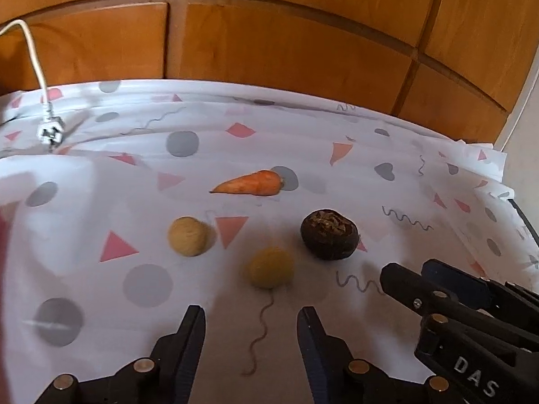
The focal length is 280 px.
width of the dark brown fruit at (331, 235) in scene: 0.043 meters
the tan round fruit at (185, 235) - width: 0.025 meters
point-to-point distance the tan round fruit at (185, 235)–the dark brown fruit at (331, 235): 0.100 meters
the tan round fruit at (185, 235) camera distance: 0.164 meters
